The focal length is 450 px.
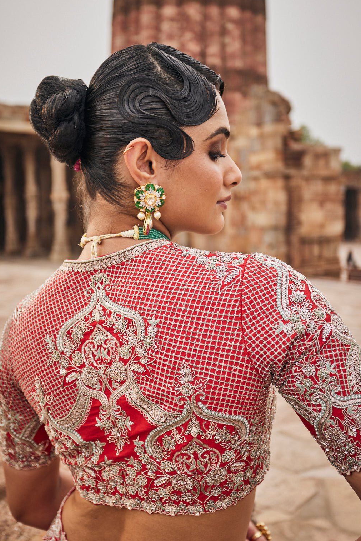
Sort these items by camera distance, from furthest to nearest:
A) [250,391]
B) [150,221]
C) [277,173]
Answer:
[277,173] → [150,221] → [250,391]

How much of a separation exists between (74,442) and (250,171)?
1022 cm

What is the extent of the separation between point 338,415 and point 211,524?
40 centimetres

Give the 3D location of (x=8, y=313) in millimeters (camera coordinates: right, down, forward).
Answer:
(-2725, 686, 7149)

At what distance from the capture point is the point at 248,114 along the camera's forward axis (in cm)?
1060

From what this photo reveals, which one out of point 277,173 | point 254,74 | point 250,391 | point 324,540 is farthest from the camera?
point 254,74

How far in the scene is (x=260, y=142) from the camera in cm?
1044

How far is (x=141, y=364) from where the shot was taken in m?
0.88

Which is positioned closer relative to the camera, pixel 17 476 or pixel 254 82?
pixel 17 476

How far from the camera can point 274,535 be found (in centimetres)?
214

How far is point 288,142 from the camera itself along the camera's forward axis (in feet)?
34.1

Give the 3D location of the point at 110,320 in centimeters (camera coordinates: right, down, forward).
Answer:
(-14, 10, 91)

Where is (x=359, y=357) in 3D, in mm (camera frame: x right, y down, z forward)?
(312, 153, 778)

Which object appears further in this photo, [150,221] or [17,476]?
[17,476]

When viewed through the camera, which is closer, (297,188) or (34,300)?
(34,300)

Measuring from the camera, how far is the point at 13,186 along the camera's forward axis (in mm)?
20497

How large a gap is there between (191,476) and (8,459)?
25.3 inches

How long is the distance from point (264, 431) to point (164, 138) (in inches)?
26.1

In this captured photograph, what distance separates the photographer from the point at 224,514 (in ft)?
3.15

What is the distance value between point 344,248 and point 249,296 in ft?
101

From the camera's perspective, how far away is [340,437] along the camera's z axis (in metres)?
0.79

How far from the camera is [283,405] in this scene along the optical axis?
12.2ft

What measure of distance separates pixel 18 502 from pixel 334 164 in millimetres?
10995
